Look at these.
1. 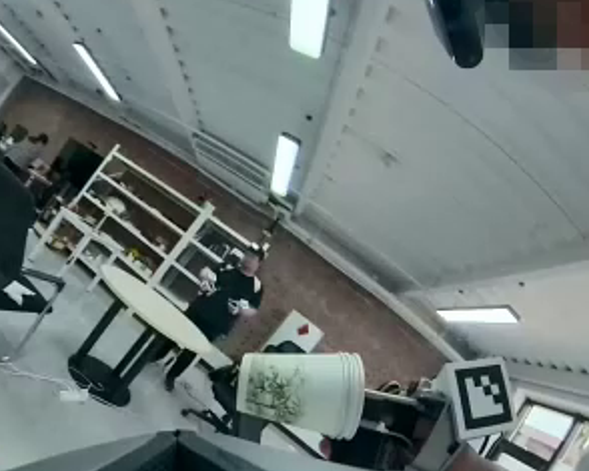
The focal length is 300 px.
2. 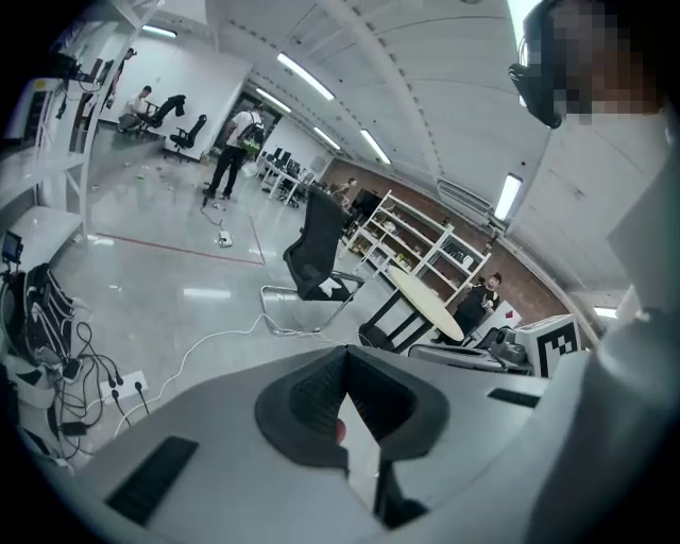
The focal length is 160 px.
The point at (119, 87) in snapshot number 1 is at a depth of 4.55 meters.
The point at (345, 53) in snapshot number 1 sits 1.98 meters from the camera.
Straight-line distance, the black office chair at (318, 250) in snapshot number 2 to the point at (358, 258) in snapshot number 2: 3.36 meters.
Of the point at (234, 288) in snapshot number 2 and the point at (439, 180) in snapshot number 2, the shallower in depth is the point at (234, 288) in snapshot number 2.
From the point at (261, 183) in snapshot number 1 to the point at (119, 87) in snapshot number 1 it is 3.08 meters.
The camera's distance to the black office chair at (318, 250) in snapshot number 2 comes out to 1.01 meters.
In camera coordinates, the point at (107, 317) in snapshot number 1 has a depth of 1.75 meters.
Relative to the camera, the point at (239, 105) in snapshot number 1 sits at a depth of 3.49 meters.
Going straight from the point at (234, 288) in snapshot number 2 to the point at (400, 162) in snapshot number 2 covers 4.85 meters.
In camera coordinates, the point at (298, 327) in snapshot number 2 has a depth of 1.25 meters.
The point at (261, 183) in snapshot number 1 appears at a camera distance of 4.64 meters.
